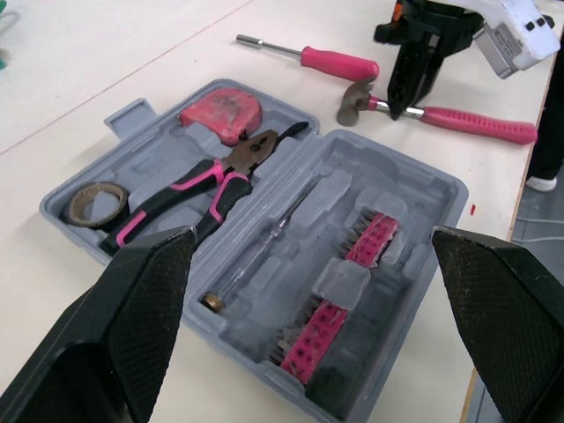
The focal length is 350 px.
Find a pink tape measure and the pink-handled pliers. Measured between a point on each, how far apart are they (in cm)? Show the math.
Pink tape measure: at (220, 112), depth ≈ 30.4 cm
Pink-handled pliers: at (202, 189), depth ≈ 26.1 cm
Gap across the image ≈ 7.0 cm
Depth gap = 30.4 − 26.1 = 4.3 cm
Distance = √(gap across the image² + depth gap²) = √(7.0² + 4.3²) = 8.2 cm
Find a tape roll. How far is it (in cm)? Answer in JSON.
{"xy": [96, 202], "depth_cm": 25.3}
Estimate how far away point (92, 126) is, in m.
0.318
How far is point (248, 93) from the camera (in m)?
0.320
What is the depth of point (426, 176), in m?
0.273
